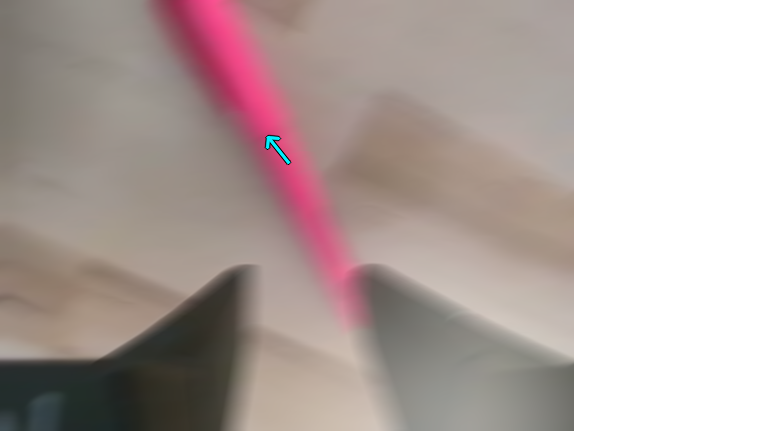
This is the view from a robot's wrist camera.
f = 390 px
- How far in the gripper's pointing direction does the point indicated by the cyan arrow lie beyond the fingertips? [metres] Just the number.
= 0.019
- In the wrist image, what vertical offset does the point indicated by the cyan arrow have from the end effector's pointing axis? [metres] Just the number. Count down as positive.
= -0.039
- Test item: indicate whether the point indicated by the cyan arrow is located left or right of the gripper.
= left
